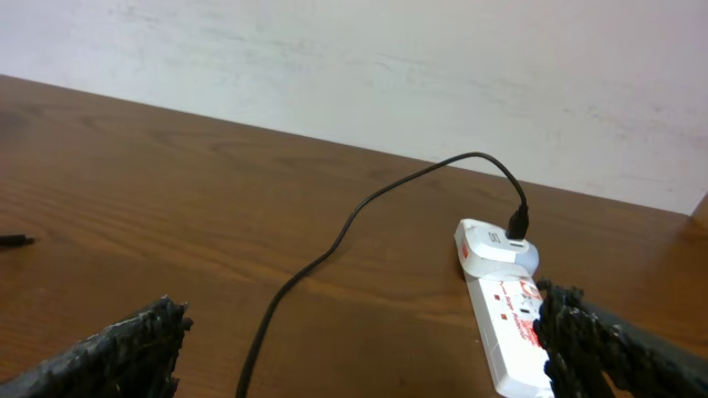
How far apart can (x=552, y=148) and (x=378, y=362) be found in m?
0.486

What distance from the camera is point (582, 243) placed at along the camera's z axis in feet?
1.539

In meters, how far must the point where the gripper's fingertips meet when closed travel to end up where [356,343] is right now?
0.207

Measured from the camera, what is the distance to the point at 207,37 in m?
0.556

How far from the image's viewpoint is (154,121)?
57.4cm

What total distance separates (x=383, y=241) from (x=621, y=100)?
444 millimetres

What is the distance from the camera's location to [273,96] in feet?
1.941

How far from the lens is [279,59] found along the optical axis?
561mm

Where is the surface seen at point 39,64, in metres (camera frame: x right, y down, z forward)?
(-0.530, -0.226, 0.605)

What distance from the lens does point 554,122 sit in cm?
56.6

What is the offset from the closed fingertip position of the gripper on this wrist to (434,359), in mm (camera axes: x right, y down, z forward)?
(66, 94, 188)

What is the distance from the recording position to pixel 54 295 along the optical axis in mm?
276

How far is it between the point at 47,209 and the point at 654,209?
858mm

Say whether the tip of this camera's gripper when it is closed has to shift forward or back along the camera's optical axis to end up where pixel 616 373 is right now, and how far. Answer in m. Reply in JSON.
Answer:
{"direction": "back", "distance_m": 0.027}

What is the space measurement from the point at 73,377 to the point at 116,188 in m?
0.410

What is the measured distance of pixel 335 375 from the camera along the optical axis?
25.8 centimetres

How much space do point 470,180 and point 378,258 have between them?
27.4 centimetres

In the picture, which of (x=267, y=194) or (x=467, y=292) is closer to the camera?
(x=467, y=292)

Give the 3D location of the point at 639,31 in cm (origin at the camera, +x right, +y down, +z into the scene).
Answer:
(40.2, -23.1, 49.4)

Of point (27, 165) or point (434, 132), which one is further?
point (434, 132)

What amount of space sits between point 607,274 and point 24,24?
0.921 m

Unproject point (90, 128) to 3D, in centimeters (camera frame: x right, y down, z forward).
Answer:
(-37.9, -10.0, 51.8)

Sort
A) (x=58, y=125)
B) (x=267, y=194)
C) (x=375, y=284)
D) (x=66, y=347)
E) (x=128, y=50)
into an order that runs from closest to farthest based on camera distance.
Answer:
(x=66, y=347), (x=375, y=284), (x=267, y=194), (x=58, y=125), (x=128, y=50)

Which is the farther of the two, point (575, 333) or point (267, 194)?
point (267, 194)

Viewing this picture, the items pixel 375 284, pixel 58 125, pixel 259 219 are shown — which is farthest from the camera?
pixel 58 125

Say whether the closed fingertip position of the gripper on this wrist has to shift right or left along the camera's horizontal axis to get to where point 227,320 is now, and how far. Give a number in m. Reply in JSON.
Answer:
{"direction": "left", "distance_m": 0.097}

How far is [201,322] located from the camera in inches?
10.95
